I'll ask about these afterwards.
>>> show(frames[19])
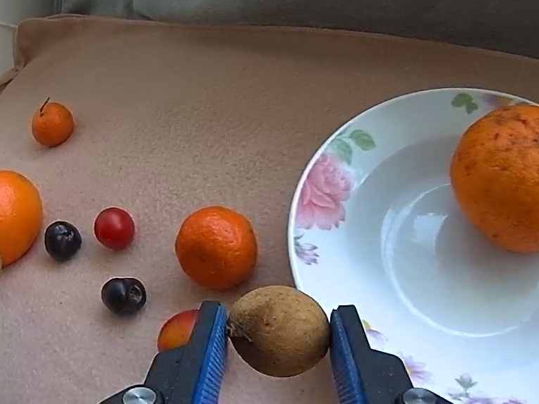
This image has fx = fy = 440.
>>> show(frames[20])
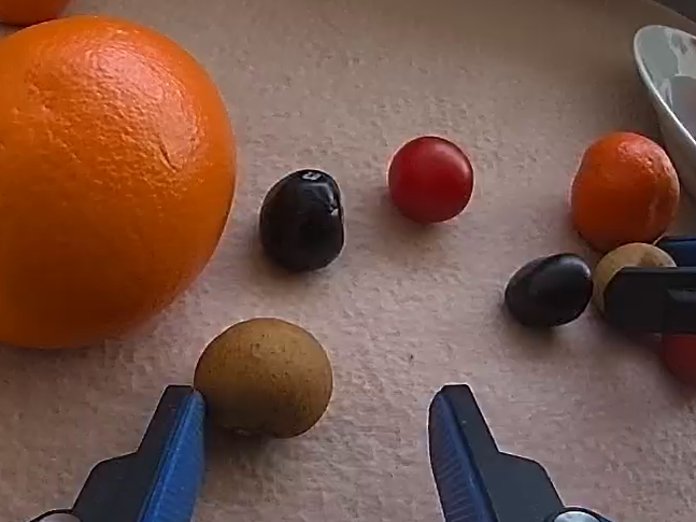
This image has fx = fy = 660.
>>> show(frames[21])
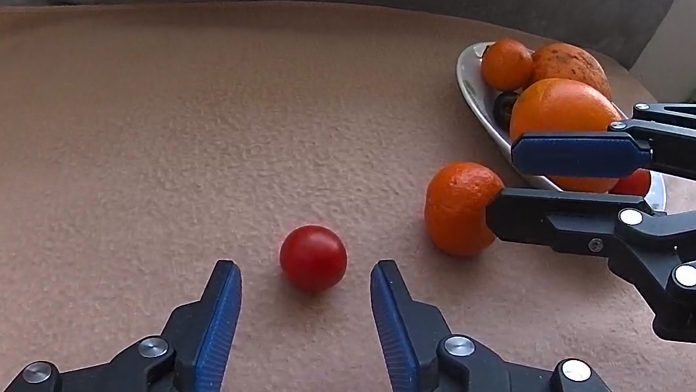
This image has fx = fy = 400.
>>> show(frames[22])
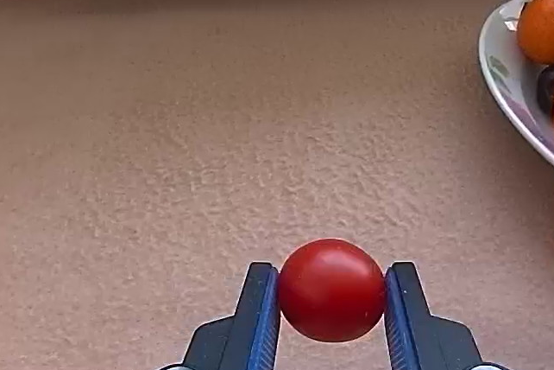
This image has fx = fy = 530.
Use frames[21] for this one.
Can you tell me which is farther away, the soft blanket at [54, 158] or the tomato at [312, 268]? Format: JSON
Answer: {"estimate": "soft blanket"}
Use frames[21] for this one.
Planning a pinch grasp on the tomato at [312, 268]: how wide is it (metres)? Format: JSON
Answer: {"estimate_m": 0.026}
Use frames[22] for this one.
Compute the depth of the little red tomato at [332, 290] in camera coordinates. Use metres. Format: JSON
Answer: {"estimate_m": 0.109}
